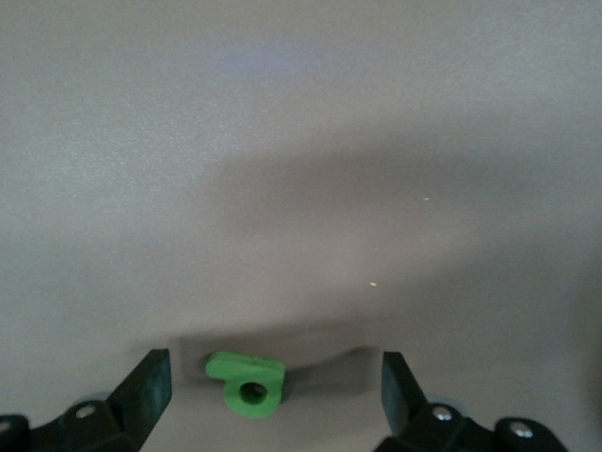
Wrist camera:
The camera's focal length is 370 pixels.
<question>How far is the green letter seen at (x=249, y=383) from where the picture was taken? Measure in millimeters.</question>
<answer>157 mm.</answer>
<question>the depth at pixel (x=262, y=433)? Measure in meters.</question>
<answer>0.161 m.</answer>
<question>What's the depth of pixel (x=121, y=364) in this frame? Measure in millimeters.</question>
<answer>157 mm.</answer>
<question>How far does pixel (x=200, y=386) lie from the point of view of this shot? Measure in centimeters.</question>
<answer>15.8 cm.</answer>
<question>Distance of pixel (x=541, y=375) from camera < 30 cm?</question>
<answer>Yes.</answer>
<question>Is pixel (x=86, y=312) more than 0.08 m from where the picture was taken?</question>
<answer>Yes.</answer>
